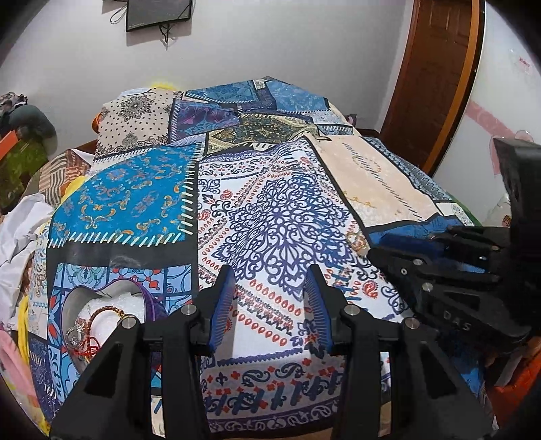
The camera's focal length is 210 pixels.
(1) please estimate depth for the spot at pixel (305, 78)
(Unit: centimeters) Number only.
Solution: 133.1
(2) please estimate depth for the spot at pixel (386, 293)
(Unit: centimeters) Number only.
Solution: 12.8
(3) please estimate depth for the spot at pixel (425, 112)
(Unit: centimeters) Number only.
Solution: 126.2
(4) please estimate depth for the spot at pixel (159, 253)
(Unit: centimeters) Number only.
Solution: 18.5
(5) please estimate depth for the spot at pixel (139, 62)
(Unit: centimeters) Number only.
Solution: 81.2
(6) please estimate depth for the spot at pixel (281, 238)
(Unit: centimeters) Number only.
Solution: 16.1
